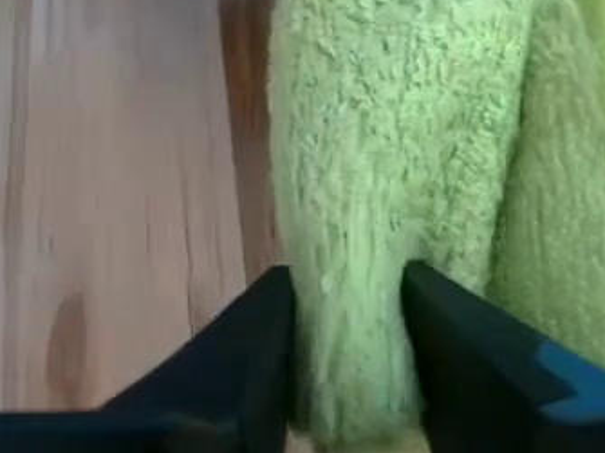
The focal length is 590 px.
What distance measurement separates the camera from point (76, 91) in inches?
7.02

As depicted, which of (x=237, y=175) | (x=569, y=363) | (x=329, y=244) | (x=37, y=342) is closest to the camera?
(x=569, y=363)

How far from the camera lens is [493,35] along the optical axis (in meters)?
0.100

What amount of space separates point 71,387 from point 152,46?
96 millimetres

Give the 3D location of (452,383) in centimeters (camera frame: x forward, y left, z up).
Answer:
(8.1, -2.0, -2.1)

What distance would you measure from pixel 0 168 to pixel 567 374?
0.608 ft

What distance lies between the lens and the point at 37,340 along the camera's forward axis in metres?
0.169

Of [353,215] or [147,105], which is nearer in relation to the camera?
[353,215]

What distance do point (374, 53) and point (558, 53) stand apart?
0.033 m

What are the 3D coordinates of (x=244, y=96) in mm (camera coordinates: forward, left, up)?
(142, 14, 32)

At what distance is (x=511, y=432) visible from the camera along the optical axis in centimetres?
6.5

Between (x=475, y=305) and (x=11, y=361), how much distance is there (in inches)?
5.66

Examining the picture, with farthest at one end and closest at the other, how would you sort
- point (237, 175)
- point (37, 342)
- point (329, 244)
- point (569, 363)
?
point (37, 342) > point (237, 175) > point (329, 244) > point (569, 363)

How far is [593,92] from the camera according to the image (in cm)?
9.7

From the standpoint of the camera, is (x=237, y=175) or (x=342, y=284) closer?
(x=342, y=284)

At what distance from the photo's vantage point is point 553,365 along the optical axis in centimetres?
6.9

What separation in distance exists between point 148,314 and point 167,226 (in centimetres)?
2.2

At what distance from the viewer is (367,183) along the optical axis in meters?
0.092

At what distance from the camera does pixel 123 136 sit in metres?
0.164

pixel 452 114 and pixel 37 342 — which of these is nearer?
pixel 452 114

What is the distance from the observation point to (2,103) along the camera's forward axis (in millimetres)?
199

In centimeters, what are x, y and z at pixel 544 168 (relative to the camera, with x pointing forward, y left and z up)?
(9.8, -4.1, 1.0)
